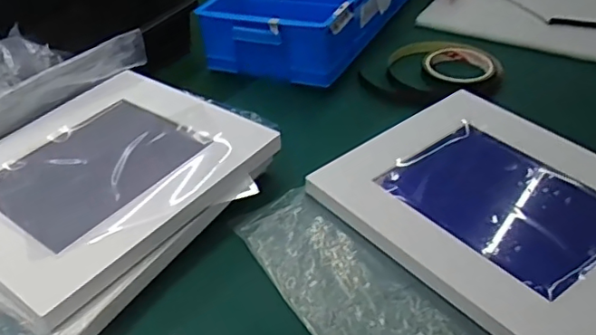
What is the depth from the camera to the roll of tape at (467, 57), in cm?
74.3
